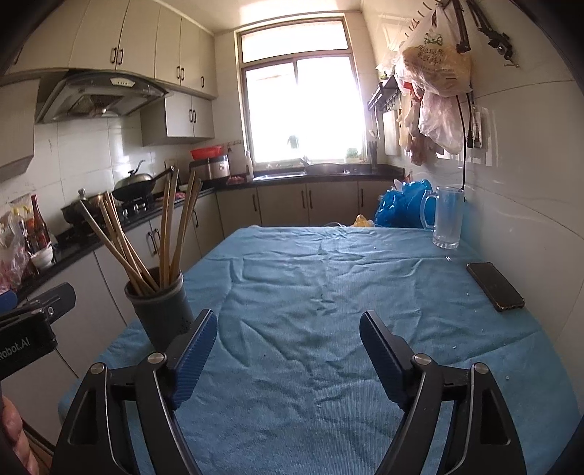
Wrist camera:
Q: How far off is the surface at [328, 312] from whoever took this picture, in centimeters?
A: approximately 32.4 cm
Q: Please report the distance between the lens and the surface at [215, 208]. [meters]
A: approximately 1.696 m
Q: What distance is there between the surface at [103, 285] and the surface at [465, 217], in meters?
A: approximately 1.486 m
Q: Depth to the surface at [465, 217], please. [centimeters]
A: approximately 62.4 cm
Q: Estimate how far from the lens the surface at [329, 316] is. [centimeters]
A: approximately 31.5 cm
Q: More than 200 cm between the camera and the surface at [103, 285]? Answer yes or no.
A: no
